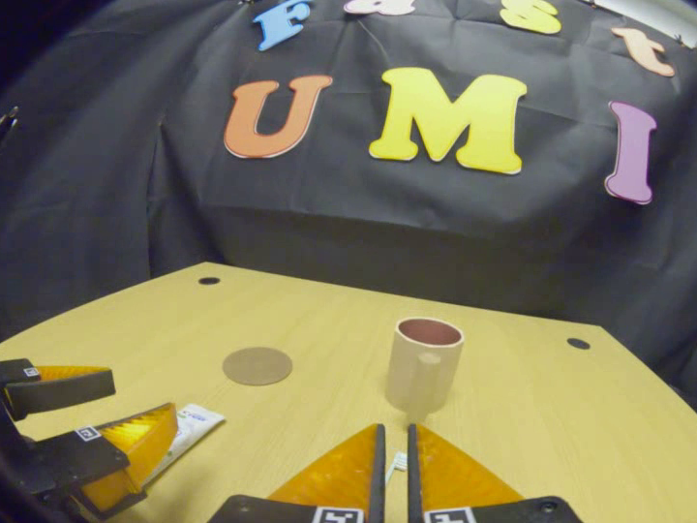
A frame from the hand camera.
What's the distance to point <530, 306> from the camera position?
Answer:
about 60.5 centimeters
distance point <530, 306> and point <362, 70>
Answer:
about 82.5 centimeters
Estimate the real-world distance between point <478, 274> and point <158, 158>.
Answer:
about 105.5 centimeters
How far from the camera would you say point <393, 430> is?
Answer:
about 25.5 centimeters
